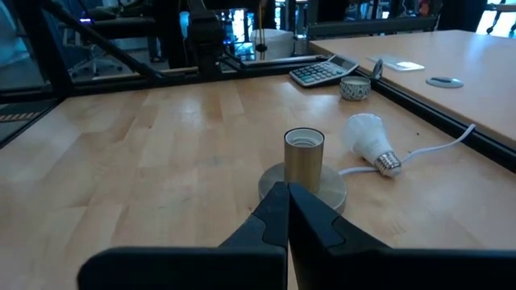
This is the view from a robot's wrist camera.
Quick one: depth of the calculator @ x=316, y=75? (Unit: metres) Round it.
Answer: 0.64 m
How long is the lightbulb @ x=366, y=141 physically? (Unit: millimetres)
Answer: 86 mm
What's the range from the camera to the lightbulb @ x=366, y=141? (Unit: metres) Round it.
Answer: 0.34 m
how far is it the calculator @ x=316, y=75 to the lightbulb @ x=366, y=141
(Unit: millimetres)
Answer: 345 mm
